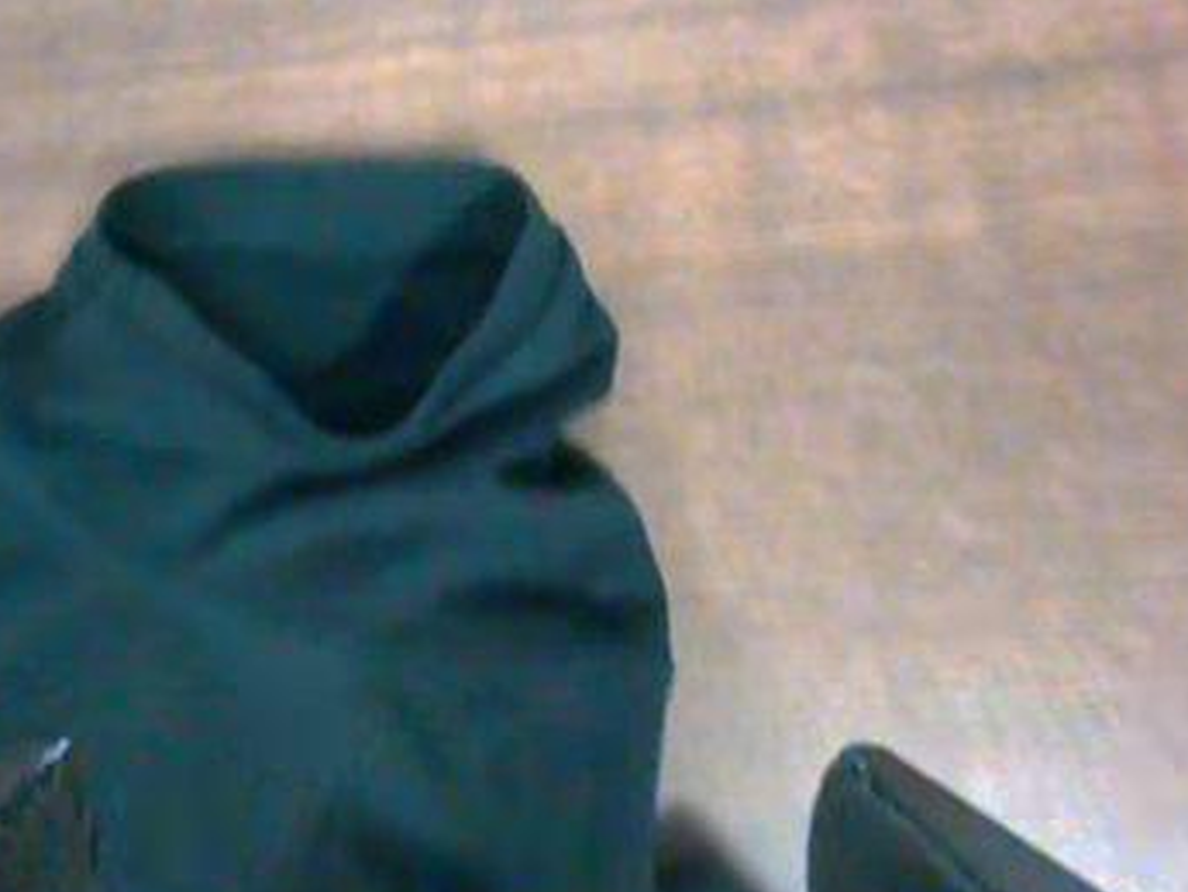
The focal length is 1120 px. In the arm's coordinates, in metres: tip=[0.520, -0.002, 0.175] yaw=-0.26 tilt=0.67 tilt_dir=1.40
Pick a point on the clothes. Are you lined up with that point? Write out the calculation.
Clothes: pixel (356, 463)
Where the gripper would land, going straight down: (502, 706)
Error right in the image ~ -0.035 m
Error up in the image ~ 0.058 m
Image right, in the arm's axes = (cos(yaw), sin(yaw)) = (cos(-0.26), sin(-0.26)) = (0.966, -0.257)
Image up, in the arm's axes = (-sin(yaw), cos(yaw)) = (0.257, 0.966)
Move = error right * image right + error up * image up = -0.035 * (0.966, -0.257) + 0.058 * (0.257, 0.966) = (-0.019, 0.065) m
Goal = tip + move = (0.520, -0.002) + (-0.019, 0.065) = (0.501, 0.063) m
Distance to move = sqrt((-0.019)**2 + 0.065**2) = 0.068 m
Lined up (within 0.02 m)? 0.068 >= 0.02, so no
